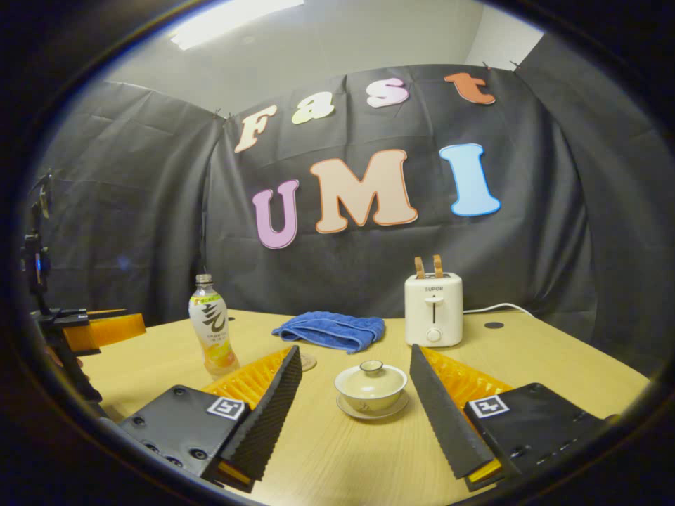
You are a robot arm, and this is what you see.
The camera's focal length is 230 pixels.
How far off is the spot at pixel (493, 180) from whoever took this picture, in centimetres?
Roughly 61.3 centimetres.
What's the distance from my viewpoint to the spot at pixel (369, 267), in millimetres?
Roughly 820 millimetres from the viewpoint.
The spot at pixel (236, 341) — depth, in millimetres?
I'd estimate 533 millimetres.
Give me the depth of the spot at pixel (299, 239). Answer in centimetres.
Around 91.7 centimetres.
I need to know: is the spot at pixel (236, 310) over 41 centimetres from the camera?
yes
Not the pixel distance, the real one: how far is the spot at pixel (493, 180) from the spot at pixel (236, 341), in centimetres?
Somewhere around 98.8 centimetres.
